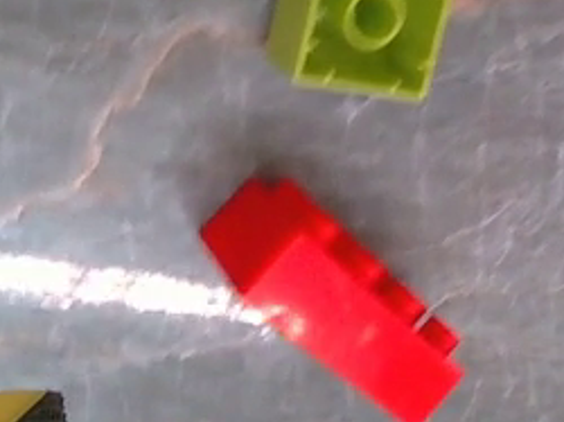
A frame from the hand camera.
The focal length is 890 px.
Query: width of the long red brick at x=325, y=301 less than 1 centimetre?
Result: Nope
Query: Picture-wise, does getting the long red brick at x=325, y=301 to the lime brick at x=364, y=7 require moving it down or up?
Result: up
